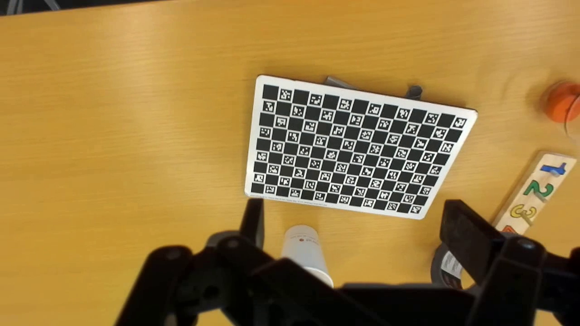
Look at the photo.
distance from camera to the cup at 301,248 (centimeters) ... 50.7
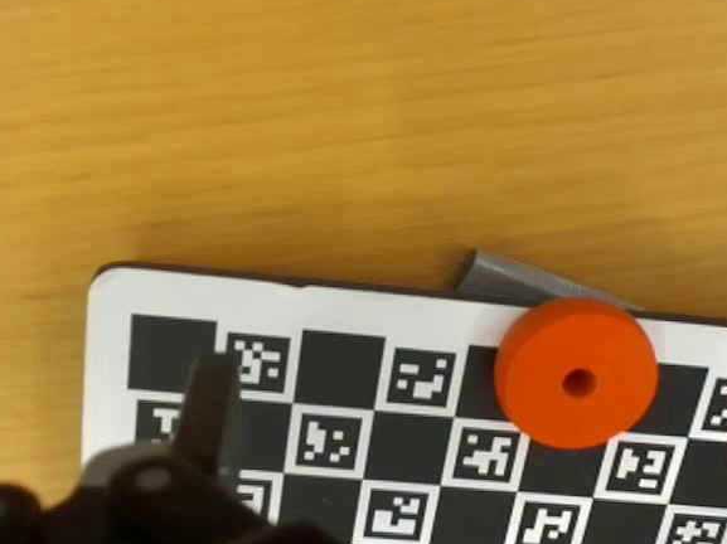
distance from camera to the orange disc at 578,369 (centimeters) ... 22.3
